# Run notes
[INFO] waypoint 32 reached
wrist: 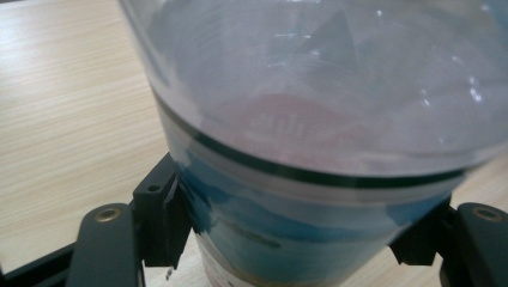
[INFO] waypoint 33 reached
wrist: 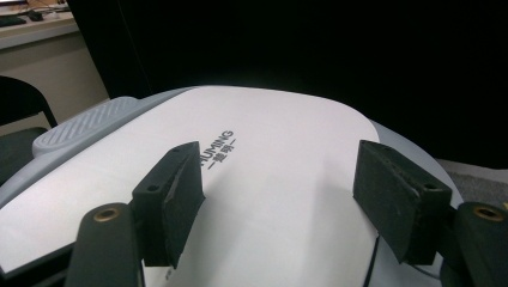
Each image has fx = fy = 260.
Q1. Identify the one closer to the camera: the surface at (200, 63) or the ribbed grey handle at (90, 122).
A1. The ribbed grey handle at (90, 122).

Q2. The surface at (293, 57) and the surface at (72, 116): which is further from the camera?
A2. The surface at (72, 116).

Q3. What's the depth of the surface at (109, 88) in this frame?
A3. Approx. 53 inches.

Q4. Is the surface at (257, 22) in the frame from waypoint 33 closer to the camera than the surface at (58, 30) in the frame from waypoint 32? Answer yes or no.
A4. No.

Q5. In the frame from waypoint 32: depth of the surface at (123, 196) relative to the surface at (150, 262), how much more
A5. Approx. 4 inches.

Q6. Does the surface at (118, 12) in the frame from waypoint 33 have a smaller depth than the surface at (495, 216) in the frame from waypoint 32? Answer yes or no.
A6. No.

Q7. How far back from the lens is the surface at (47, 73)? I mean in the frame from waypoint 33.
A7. Approx. 52 inches.

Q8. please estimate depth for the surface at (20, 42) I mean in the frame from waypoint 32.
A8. Approx. 11 inches.

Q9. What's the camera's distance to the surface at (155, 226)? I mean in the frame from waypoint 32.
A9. Approx. 3 inches.

